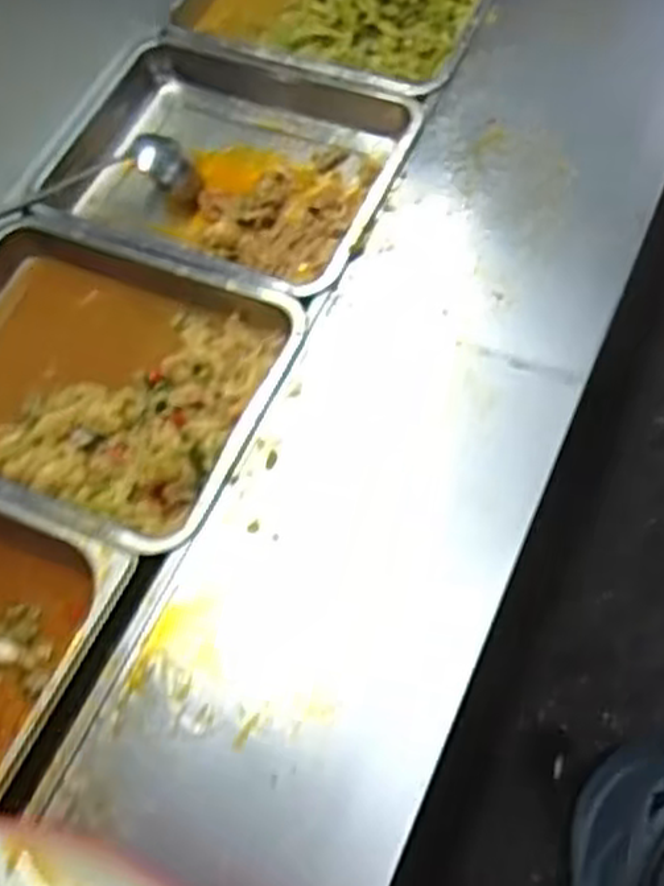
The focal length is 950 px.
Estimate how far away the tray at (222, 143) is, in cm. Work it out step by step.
Endpoints: (95, 107), (378, 210)
True span ≈ 30.9 cm
Span in pixels = √((378 - 95)² + (210 - 107)²) = 301 px
Depth = focal length · true span / span in pixels = 950 · 30.9 / 301 = 97.5 cm
